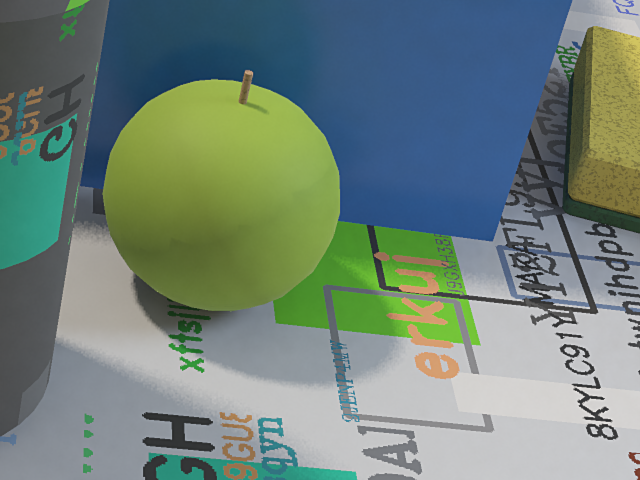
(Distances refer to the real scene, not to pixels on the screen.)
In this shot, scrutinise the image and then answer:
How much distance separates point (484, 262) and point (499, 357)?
52 millimetres

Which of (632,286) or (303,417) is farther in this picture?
(632,286)

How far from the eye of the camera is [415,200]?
578mm

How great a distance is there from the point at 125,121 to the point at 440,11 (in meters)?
0.108

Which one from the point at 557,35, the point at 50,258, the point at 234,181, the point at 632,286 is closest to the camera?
the point at 50,258

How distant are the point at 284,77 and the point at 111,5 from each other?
0.060 metres

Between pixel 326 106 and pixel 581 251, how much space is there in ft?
0.364

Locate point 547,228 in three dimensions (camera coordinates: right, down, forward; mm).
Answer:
(81, -4, 605)

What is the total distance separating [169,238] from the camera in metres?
0.486

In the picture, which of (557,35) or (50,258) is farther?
(557,35)

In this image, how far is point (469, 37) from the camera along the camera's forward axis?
1.780 ft

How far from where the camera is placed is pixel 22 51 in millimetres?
378

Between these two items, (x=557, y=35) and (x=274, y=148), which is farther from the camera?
(x=557, y=35)

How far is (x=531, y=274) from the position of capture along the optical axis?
57.9 centimetres

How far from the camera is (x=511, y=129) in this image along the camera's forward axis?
1.850 feet

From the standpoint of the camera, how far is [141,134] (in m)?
0.495

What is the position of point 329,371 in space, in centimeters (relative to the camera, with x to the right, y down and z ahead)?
(0.3, 4.0, 51.2)

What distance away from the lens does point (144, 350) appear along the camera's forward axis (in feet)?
1.645

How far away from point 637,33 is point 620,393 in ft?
0.875

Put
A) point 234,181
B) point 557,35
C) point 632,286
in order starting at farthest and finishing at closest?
point 632,286
point 557,35
point 234,181

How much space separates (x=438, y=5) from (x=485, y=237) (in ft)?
0.305

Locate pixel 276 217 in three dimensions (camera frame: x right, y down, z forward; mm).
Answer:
(-12, -6, 487)

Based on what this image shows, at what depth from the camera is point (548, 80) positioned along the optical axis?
0.700 metres
